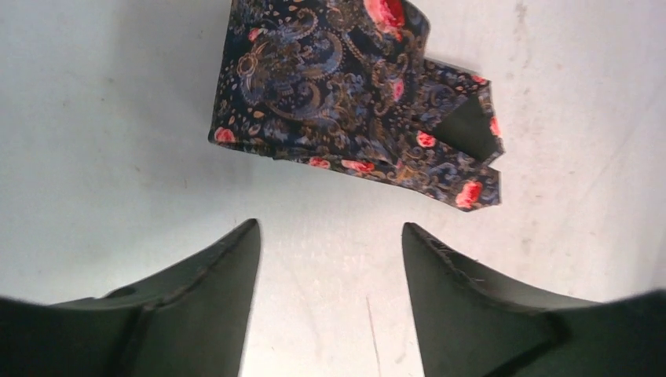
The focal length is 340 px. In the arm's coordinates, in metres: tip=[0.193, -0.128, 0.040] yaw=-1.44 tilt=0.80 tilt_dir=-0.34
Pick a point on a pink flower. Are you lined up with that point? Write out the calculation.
Pink flower: at (468, 196)
Spot straight below the gripper: (302, 211)
Gap right in the image ≈ 0.111 m
Gap up in the image ≈ 0.001 m
Image right, in the arm's axes = (cos(yaw), sin(yaw)) = (cos(-1.44), sin(-1.44)) = (0.130, -0.991)
Image up, in the arm's axes = (-sin(yaw), cos(yaw)) = (0.991, 0.130)
Move = gap right × image right + gap up × image up = 0.111 × (0.130, -0.991) + 0.001 × (0.991, 0.130) = (0.015, -0.110) m
Target = tip + move = (0.193, -0.128) + (0.015, -0.110) = (0.208, -0.238) m
Distance to move = √(0.015² + (-0.110)²) = 0.111 m
Lined up (within 0.02 m)? 0.111 ≥ 0.02, so no
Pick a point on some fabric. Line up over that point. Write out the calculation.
Fabric: at (336, 101)
Spot straight below the gripper: (302, 211)
Gap right in the image ≈ -0.010 m, after correcting for the viewing angle (in raw pixels, the point is right of the landing spot)
Gap up in the image ≈ 0.053 m
Image right, in the arm's axes = (cos(yaw), sin(yaw)) = (cos(-1.44), sin(-1.44)) = (0.130, -0.991)
Image up, in the arm's axes = (-sin(yaw), cos(yaw)) = (0.991, 0.130)
Move = gap right × image right + gap up × image up = -0.010 × (0.130, -0.991) + 0.053 × (0.991, 0.130) = (0.051, 0.017) m
Target = tip + move = (0.193, -0.128) + (0.051, 0.017) = (0.244, -0.111) m
Distance to move = √(0.051² + 0.017²) = 0.054 m
Lined up before the move (within 0.02 m)? 0.054 ≥ 0.02, so no
